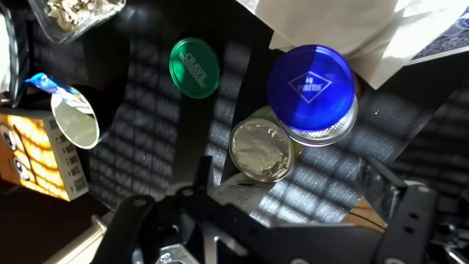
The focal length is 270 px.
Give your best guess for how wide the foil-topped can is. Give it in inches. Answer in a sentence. The estimated width of the foil-topped can is 3.4 inches.
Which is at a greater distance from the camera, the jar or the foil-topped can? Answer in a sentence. Of the jar and the foil-topped can, the one farther from the camera is the foil-topped can.
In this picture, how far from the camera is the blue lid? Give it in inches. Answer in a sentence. The camera depth at the blue lid is 8.2 inches.
